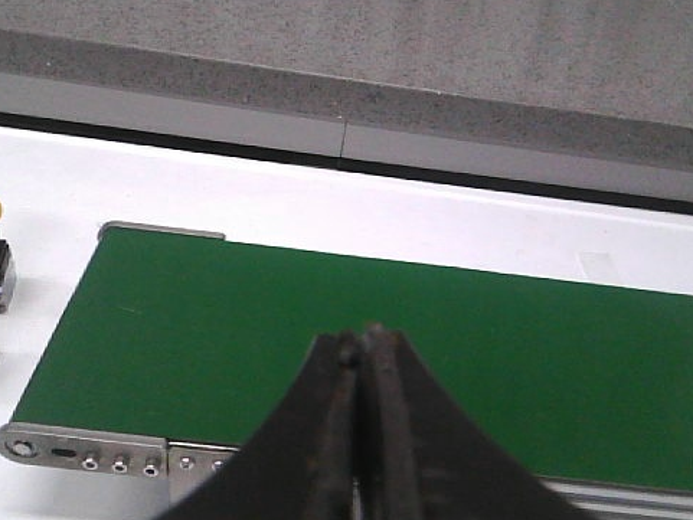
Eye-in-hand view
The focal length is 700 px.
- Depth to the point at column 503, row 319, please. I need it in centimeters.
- Approx. 43.6 centimeters.
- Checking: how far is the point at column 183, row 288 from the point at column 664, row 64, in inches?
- Approx. 21.3 inches.
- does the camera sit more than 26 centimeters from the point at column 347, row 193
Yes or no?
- Yes.
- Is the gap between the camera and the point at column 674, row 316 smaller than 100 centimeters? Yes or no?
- Yes.
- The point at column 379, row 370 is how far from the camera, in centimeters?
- Approx. 10.5 centimeters.
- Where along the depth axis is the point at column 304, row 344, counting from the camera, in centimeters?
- Approx. 40.3 centimeters.
